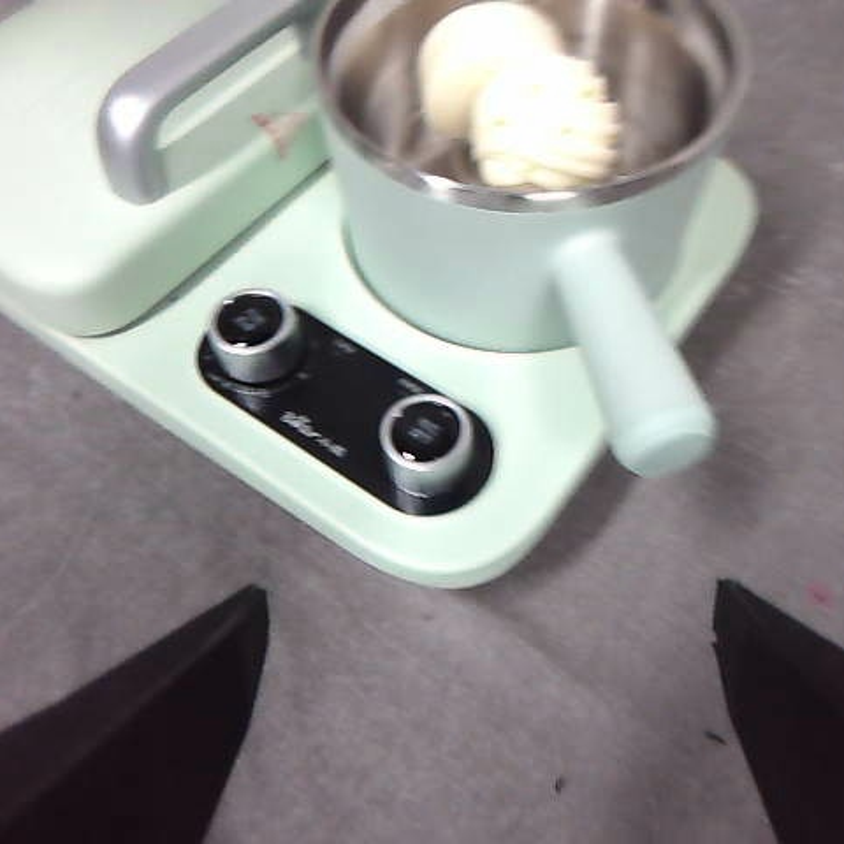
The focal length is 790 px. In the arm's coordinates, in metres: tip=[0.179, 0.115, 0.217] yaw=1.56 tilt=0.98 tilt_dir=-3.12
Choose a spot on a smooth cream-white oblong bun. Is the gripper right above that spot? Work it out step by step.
Smooth cream-white oblong bun: pixel (479, 39)
Spot straight below the gripper: (509, 820)
Error right in the picture ~ -0.010 m
Error up in the picture ~ 0.256 m
Picture right, in the arm's axes = (cos(yaw), sin(yaw)) = (cos(1.56), sin(1.56)) = (0.011, 1.000)
Picture up, in the arm's axes = (-sin(yaw), cos(yaw)) = (-1.000, 0.011)
Move = error right * picture right + error up * picture up = -0.010 * (0.011, 1.000) + 0.256 * (-1.000, 0.011) = (-0.256, -0.007) m
Goal = tip + move = (0.179, 0.115) + (-0.256, -0.007) = (-0.077, 0.108) m
Distance to move = sqrt((-0.256)**2 + (-0.007)**2) = 0.256 m
Lined up (within 0.02 m)? 0.256 >= 0.02, so no
